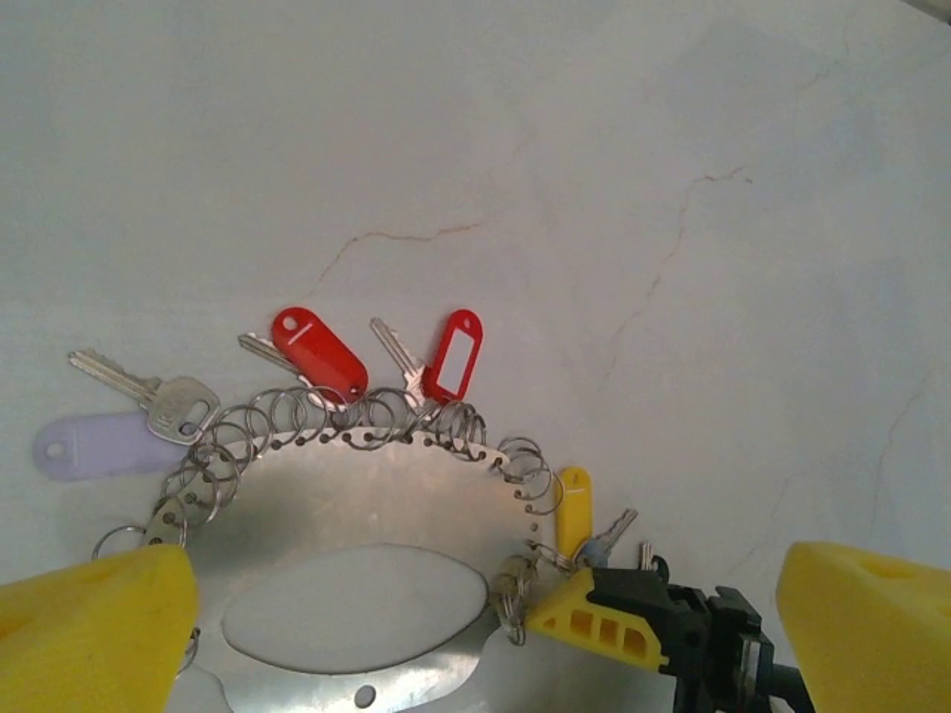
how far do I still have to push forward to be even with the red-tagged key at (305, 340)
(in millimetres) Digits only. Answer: 152
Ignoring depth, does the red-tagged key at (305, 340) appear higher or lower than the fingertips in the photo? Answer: higher
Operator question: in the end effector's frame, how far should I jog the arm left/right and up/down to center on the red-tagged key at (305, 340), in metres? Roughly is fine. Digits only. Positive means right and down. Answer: [-0.07, 0.03]
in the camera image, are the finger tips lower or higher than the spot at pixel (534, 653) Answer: higher
